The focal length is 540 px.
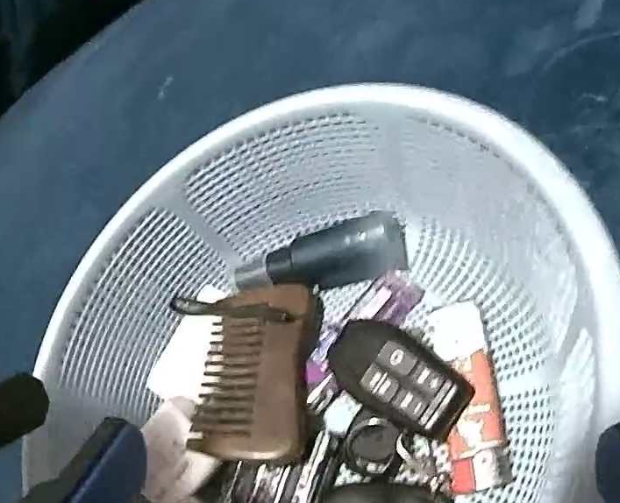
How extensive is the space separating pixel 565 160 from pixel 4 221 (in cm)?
53.4

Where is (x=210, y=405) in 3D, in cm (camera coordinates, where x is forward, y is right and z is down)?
(23.8, -4.7, 7.0)

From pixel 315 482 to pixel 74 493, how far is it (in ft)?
0.495

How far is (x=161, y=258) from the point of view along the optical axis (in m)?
0.285

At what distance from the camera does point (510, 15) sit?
1.071 ft

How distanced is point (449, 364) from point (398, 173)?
3.58 inches

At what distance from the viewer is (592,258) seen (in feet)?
0.463

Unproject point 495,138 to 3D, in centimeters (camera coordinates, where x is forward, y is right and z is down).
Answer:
(18.1, 6.5, -4.1)

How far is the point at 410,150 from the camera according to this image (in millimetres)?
230

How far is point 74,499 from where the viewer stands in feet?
0.264

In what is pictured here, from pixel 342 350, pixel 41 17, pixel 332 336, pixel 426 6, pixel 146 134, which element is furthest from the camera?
pixel 41 17

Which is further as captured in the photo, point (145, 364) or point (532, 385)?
point (145, 364)

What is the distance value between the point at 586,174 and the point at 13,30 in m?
0.702

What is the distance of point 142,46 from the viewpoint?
0.569m

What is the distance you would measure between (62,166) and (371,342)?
418 millimetres

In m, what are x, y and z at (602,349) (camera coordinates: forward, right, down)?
(0.127, 0.078, 0.026)

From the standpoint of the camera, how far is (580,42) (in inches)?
11.28

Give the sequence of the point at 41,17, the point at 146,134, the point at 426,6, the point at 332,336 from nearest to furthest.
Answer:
the point at 332,336 → the point at 426,6 → the point at 146,134 → the point at 41,17

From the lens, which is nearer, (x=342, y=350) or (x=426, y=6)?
(x=342, y=350)

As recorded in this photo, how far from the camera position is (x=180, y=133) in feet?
1.403

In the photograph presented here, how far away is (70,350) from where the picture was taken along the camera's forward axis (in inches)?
10.07

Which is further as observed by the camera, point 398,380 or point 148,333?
point 148,333

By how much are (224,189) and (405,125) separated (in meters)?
0.104
